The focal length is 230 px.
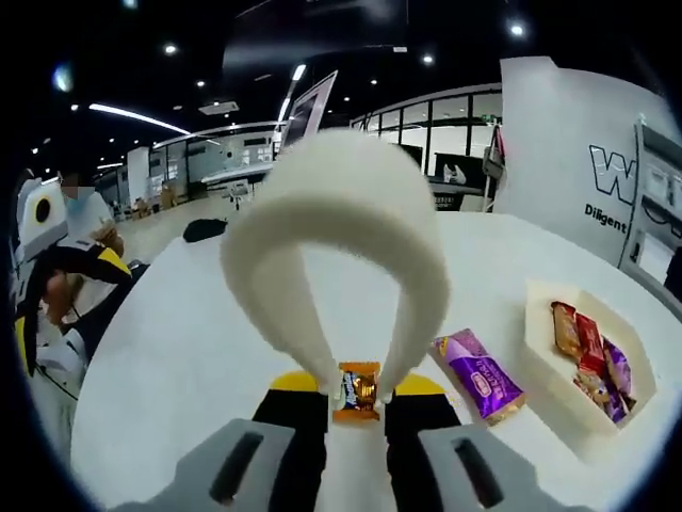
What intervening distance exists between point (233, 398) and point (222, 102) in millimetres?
5445

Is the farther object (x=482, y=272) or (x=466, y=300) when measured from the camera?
(x=482, y=272)

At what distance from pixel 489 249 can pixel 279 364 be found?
0.42 meters

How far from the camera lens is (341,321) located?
194 millimetres

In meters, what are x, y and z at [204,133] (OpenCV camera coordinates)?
(-3.630, -3.278, 3.802)

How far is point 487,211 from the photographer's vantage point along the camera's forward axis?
6.893 ft

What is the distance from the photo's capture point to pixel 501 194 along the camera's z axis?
194.1cm

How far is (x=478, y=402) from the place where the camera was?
10.2 cm

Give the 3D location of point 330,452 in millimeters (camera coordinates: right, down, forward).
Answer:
(-12, 99, 91)

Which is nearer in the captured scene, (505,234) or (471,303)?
(471,303)

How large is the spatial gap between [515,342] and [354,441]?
6.55 inches

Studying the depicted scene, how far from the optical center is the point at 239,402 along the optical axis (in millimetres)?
112

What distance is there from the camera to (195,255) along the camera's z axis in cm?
30.6

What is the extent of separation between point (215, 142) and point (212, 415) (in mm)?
5999

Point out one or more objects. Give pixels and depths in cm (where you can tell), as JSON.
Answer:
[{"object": "white container", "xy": [588, 368]}, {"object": "desk", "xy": [181, 352], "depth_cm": 13.8}, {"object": "small orange-wrapped candy", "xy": [358, 393]}, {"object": "purple packet", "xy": [478, 374], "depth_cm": 11.5}]

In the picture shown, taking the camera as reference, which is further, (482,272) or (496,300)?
(482,272)

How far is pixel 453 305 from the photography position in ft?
0.72

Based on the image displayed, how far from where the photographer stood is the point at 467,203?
78.72 inches
